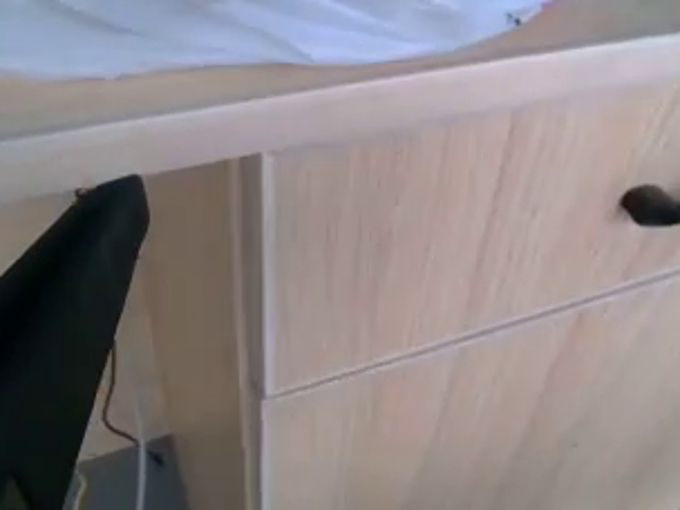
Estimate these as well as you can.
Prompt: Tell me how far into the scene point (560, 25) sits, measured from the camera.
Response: Approximately 25 cm

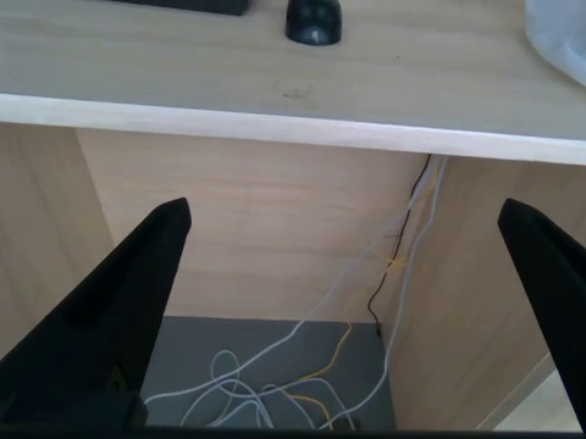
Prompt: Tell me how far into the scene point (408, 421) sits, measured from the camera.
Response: Approximately 92 cm

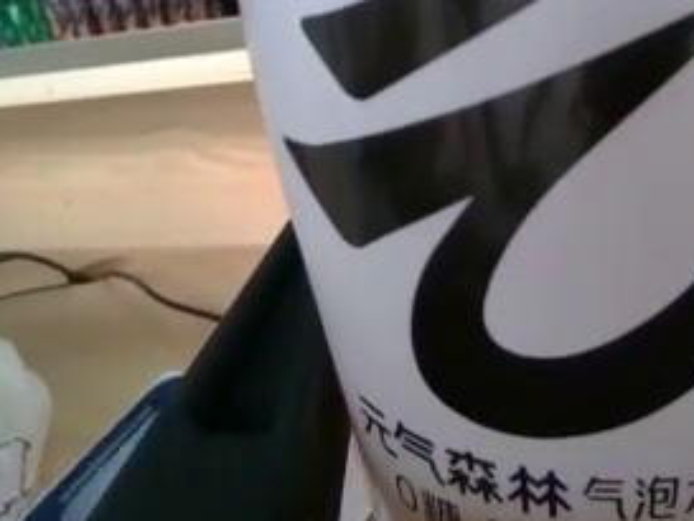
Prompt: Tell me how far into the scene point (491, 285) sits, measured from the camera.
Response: Approximately 7 cm

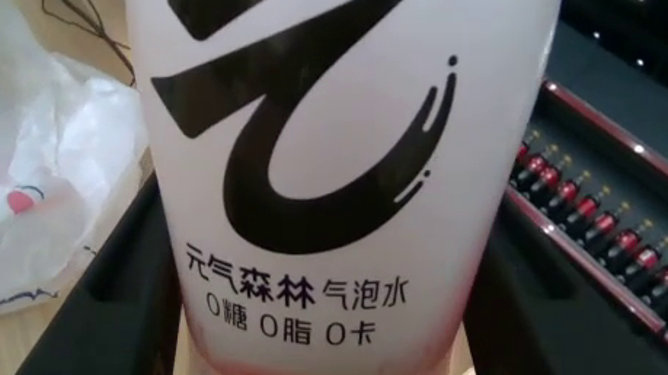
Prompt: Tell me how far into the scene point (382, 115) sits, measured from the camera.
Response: Approximately 6 cm

